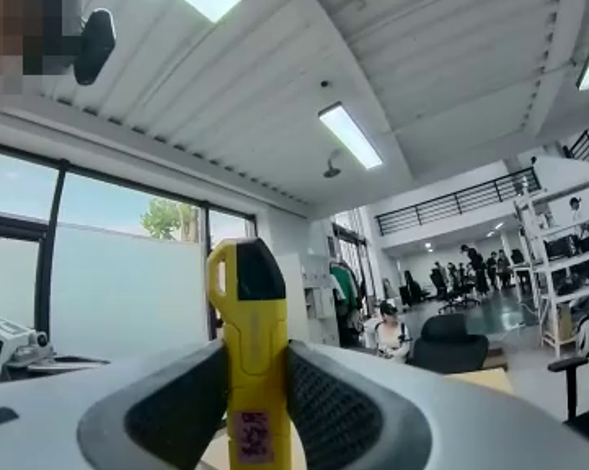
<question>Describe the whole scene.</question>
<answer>The view looks across a large white room with a ribbed ceiling, strip lights and tall windows on the left. Someone is sitting near a dark chair, and a group of people stands further back beneath an upper level with a railing. In front, two dark gripper fingers hold a yellow object upright, and white shelves stand on the right.</answer>
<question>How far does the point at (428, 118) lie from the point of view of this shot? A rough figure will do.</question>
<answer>I'd estimate 2.4 m.</answer>
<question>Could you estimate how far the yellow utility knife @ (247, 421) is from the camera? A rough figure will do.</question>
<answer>Around 0.1 m.</answer>
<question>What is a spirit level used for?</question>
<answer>Checking whether a surface is level</answer>
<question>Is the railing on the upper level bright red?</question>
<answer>No, it's black.</answer>
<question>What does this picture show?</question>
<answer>A gripper holds up a yellow and black tool in a bright, high-ceilinged workspace with people in the background.</answer>
